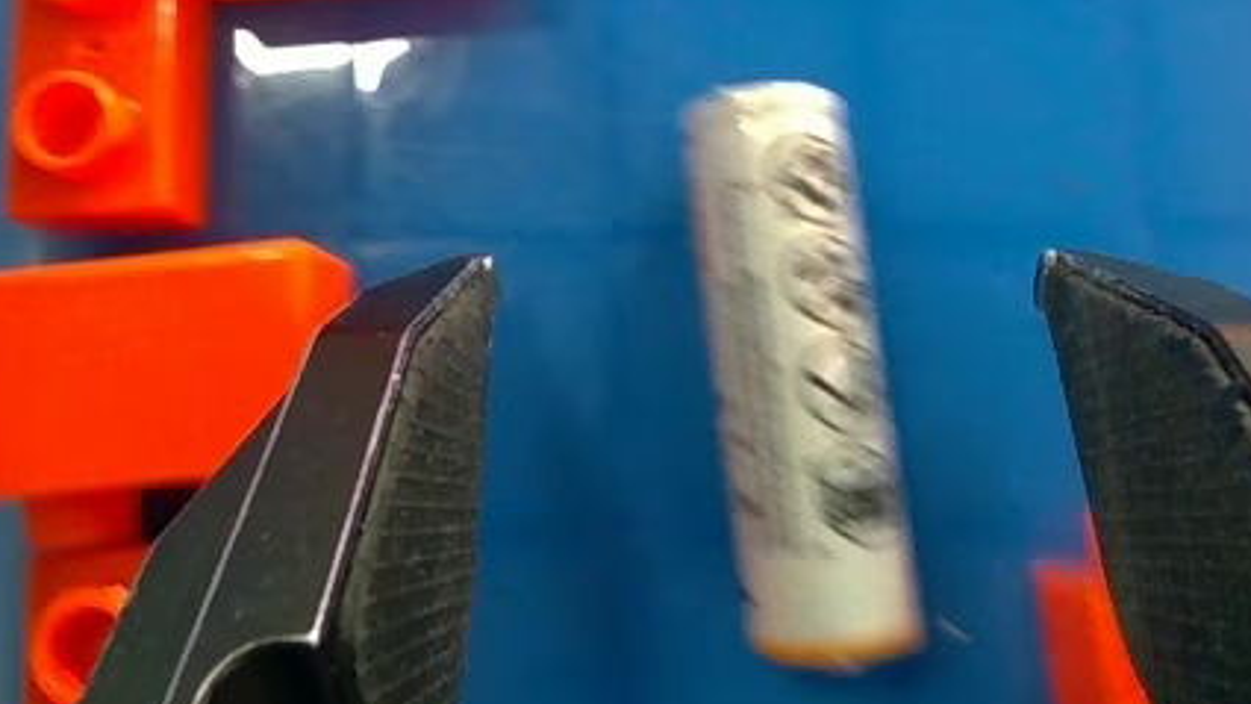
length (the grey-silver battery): 5.4 centimetres
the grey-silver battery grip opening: 1.6 centimetres
